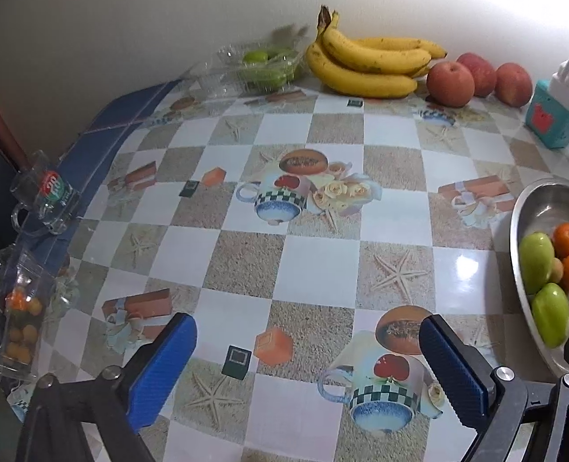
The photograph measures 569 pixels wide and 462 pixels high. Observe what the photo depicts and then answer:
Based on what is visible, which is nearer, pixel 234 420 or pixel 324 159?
pixel 234 420

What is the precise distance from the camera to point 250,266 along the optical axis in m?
0.238

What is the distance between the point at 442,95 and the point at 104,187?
1.693 feet

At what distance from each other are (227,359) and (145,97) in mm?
580

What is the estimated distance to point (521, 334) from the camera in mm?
152

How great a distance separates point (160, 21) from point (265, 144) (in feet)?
1.435

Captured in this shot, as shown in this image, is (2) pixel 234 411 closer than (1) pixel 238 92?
Yes

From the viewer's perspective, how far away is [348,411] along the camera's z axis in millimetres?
158

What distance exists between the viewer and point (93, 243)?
0.295 m

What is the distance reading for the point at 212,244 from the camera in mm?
258

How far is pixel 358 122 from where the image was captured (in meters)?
0.312

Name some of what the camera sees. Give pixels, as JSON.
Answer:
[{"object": "glass mug", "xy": [45, 198]}, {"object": "clear box", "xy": [265, 67]}]

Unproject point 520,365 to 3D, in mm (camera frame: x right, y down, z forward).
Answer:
(191, 111, 139)

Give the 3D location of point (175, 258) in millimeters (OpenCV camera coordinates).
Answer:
(-109, 27, 257)

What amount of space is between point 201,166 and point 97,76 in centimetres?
57.8

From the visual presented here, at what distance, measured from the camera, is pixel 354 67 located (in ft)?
1.079

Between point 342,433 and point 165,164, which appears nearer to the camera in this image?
point 342,433

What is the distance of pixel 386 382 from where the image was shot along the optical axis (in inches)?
6.45
